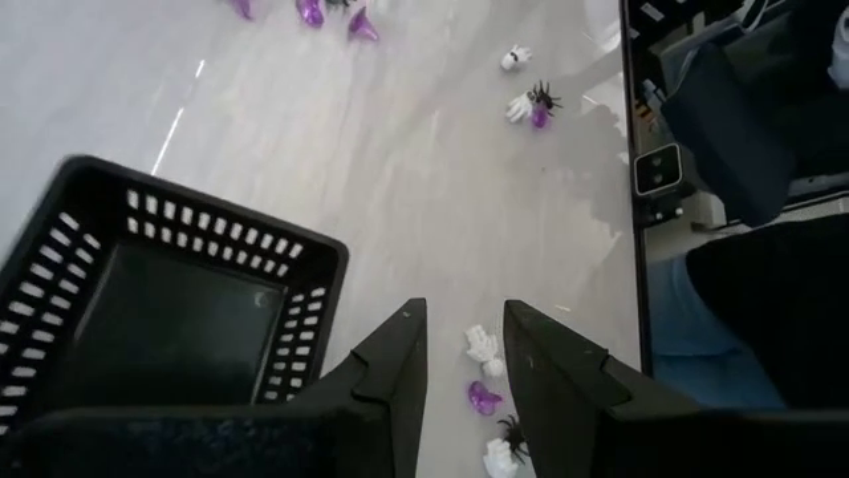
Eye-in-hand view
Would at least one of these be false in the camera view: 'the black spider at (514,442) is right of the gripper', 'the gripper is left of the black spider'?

No.

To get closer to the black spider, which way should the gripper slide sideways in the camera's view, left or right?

Right.

